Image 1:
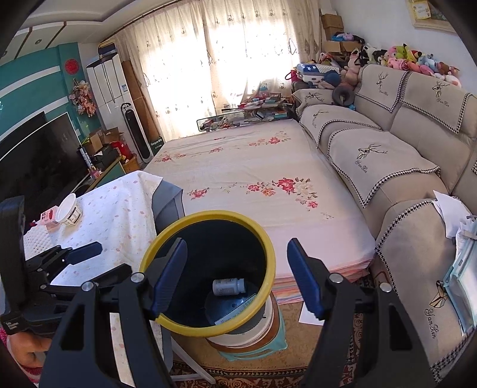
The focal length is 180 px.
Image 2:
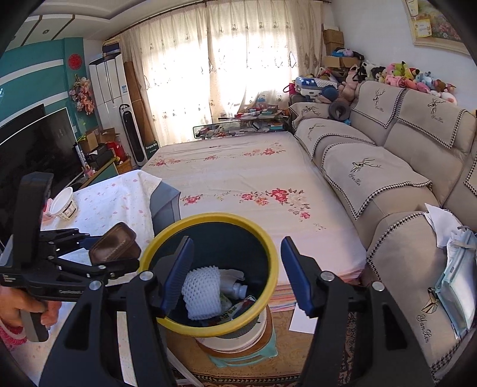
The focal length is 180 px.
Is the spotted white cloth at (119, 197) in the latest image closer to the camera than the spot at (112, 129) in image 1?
yes
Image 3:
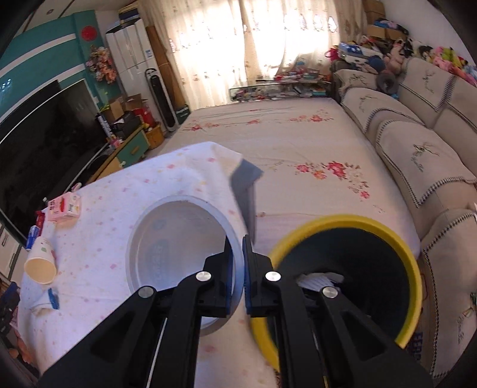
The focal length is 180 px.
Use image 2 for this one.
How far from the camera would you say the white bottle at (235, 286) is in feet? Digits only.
1.4
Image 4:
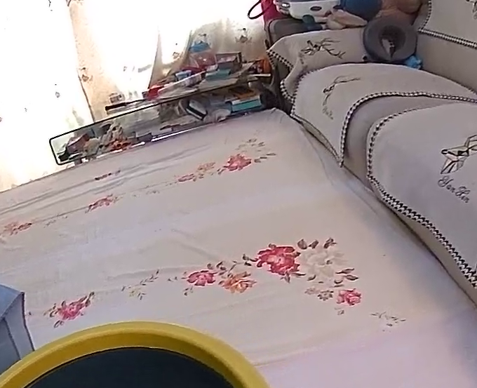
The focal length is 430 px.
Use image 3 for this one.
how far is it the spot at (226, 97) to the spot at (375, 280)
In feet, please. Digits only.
8.8
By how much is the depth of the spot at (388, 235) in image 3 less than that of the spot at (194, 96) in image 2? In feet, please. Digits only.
7.2
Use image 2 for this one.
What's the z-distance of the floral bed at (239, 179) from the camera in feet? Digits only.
4.6
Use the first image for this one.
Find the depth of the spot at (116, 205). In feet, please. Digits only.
1.2
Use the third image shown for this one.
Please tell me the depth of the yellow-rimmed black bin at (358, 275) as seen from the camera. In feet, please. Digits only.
0.8
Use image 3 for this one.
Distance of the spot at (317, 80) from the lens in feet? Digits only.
5.7
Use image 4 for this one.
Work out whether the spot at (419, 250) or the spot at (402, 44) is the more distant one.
spot at (402, 44)
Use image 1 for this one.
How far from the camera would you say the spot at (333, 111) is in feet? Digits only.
4.1
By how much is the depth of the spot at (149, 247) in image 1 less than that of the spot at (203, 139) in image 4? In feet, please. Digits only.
6.0
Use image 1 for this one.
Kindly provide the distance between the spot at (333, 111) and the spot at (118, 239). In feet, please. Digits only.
5.3
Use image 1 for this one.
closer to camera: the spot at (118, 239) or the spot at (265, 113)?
spot at (118, 239)
